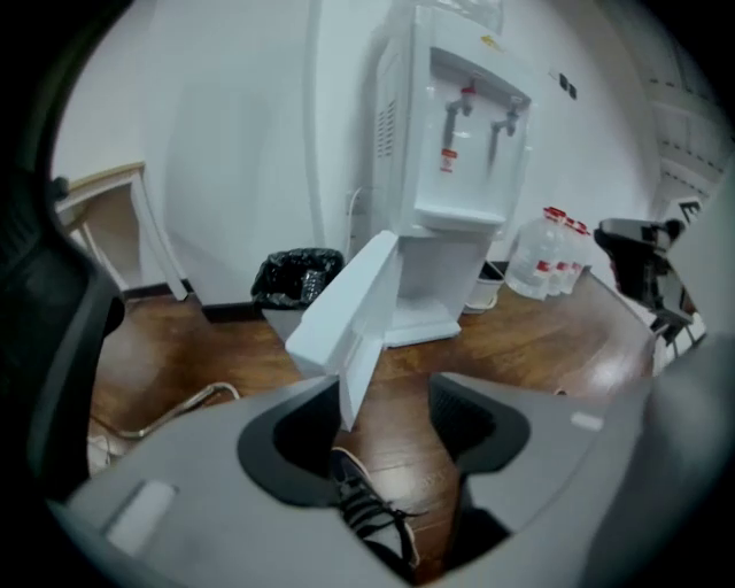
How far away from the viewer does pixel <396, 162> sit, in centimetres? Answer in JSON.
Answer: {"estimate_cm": 26.8}
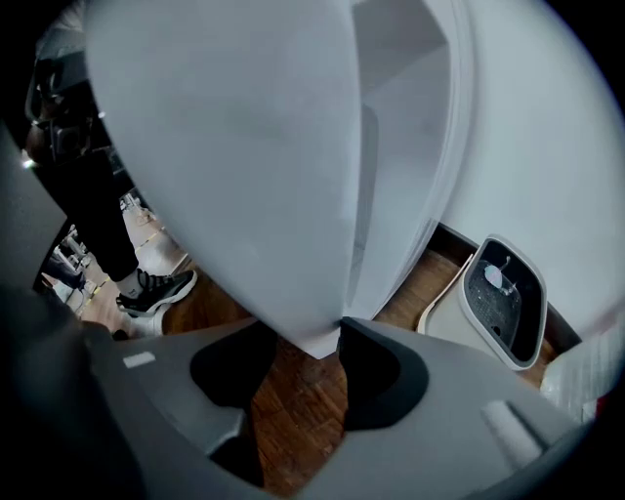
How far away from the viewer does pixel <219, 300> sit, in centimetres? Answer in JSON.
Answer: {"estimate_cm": 39.4}
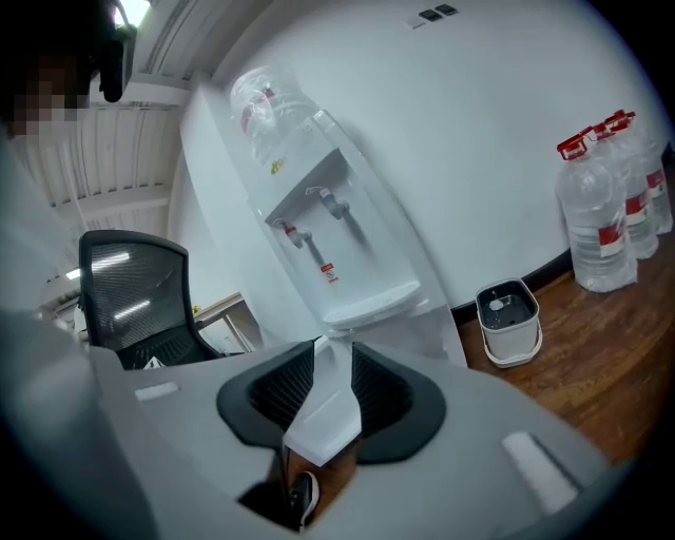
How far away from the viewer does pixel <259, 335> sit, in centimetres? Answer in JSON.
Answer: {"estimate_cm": 149.6}
